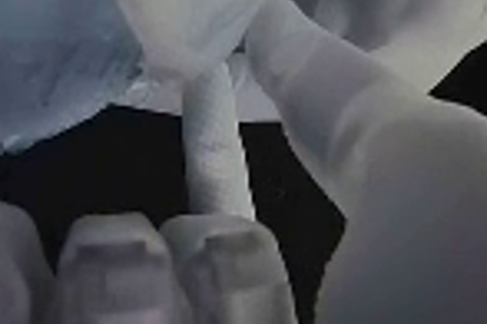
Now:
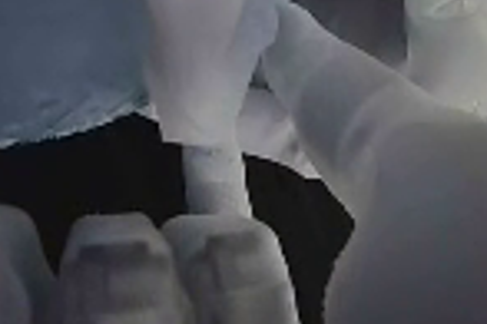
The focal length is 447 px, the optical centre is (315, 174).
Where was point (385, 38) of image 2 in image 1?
out of view
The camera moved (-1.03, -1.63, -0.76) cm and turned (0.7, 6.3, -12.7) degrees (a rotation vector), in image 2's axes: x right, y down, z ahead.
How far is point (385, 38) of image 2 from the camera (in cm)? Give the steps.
Same point in image 1: out of view, so can't triangulate
Depth by eye ≈ 20.8 cm
